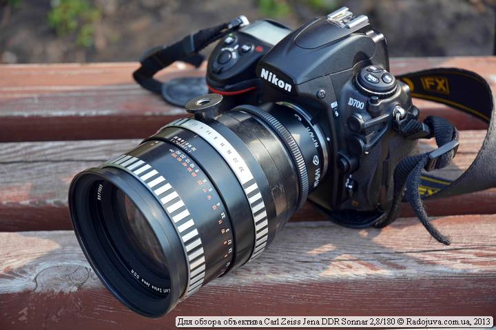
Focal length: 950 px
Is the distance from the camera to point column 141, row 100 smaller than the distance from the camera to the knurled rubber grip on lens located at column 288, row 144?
No.
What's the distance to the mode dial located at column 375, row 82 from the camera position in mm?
599 mm.
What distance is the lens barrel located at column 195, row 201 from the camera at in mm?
547 mm.
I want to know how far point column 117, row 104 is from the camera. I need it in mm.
775 mm.
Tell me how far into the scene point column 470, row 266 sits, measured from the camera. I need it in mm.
622 mm.
